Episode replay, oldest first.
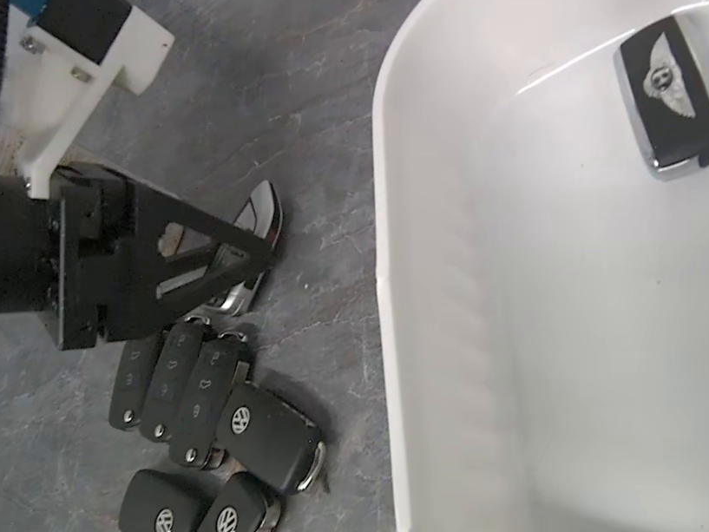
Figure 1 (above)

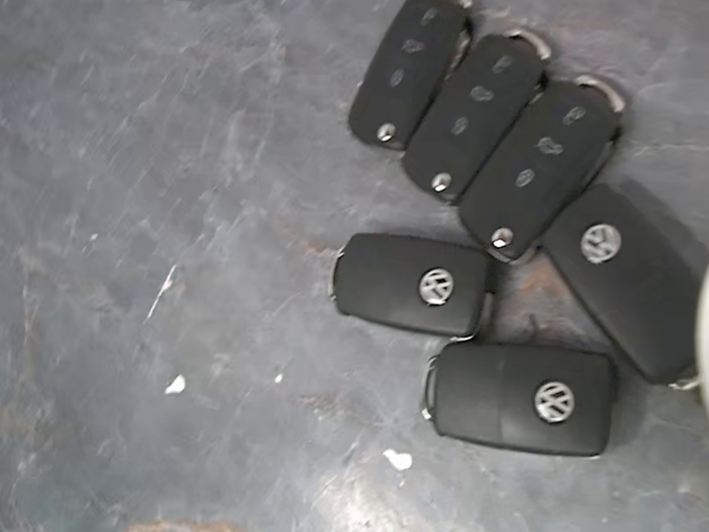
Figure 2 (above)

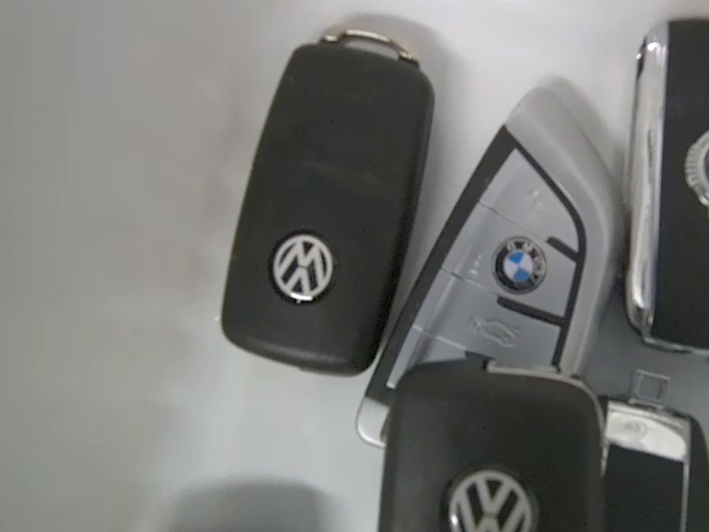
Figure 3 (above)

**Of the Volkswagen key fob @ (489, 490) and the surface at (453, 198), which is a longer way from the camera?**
surface at (453, 198)

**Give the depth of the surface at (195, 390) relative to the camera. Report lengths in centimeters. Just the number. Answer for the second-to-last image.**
27.9

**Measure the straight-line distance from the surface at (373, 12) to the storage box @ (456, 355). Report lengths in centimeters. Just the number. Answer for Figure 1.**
24.1

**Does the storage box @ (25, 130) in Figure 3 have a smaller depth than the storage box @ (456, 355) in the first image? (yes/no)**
yes

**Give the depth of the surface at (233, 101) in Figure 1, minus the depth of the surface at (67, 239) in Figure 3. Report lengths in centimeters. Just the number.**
34.6

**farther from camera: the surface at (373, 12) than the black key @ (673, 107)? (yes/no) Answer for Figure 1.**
yes

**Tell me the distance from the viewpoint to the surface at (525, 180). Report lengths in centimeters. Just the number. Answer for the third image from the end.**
25.2

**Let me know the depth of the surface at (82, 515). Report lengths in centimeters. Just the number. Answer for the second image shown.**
29.9

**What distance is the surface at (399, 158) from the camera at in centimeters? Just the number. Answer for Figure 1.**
23.4

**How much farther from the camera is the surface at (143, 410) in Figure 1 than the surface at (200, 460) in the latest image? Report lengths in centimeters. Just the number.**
22.2

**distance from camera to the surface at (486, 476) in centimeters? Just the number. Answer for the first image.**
20.7

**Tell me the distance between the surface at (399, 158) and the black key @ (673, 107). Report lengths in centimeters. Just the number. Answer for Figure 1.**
10.6

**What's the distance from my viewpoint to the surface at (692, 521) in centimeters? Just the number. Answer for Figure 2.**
16.3

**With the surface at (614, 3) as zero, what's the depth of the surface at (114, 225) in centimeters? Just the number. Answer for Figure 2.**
11.9

